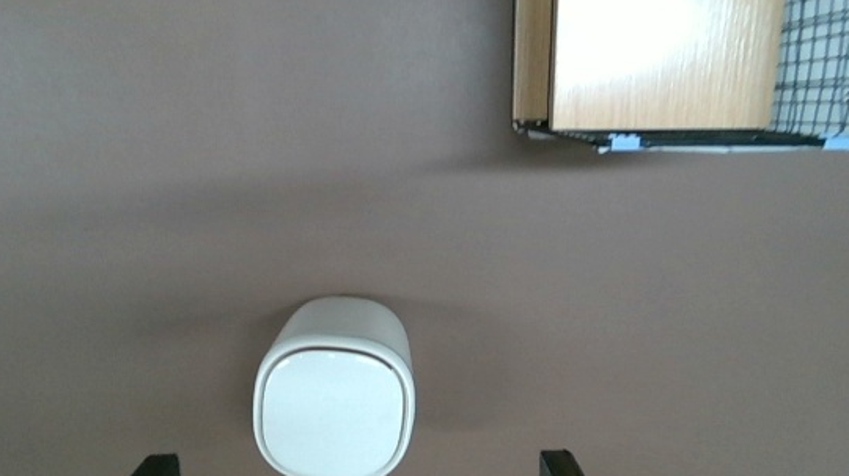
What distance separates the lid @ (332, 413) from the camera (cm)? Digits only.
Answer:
49.8
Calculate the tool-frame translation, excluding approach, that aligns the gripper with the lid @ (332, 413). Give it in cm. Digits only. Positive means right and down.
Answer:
(-5.1, 13.4)
